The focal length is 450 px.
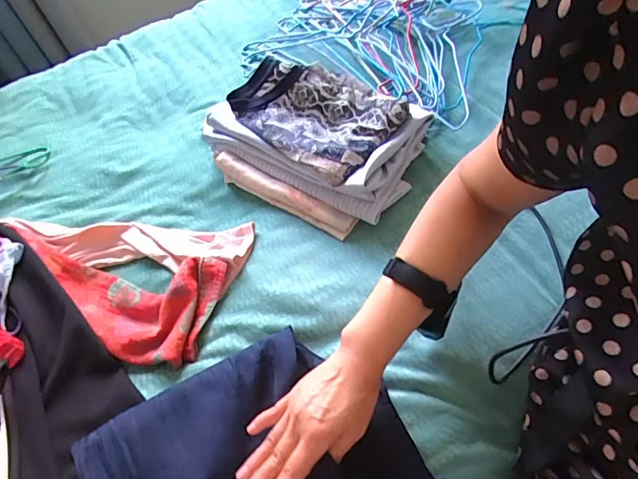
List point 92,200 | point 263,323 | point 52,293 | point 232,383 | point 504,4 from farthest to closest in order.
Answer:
point 504,4, point 92,200, point 52,293, point 263,323, point 232,383

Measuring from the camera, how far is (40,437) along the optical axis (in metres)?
0.493

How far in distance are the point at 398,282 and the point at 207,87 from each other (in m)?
0.643

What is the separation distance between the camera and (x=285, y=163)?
25.19 inches

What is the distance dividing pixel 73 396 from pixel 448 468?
43.1 cm

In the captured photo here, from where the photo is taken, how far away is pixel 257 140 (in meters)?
0.662

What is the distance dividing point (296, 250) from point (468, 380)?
0.268 m

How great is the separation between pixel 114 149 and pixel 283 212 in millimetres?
379

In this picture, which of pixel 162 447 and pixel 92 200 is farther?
pixel 92 200

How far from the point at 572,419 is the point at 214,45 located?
0.965 meters

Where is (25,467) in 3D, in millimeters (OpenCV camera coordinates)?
(-312, 242, 474)

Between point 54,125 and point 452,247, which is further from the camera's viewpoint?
point 54,125

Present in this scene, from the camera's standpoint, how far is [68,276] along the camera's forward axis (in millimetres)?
640

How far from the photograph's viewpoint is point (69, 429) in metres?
0.505

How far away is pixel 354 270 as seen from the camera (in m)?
0.572

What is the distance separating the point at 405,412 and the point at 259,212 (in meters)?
0.345

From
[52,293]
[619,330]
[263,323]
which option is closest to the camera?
[619,330]

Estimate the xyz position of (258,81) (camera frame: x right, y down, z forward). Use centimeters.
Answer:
(-9.4, -24.5, 69.3)

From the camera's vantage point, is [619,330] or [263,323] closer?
[619,330]

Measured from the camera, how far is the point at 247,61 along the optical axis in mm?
912

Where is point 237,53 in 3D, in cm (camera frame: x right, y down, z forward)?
(-17.2, -39.2, 94.2)

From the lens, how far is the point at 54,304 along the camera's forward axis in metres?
0.607

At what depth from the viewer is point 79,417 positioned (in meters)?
0.513
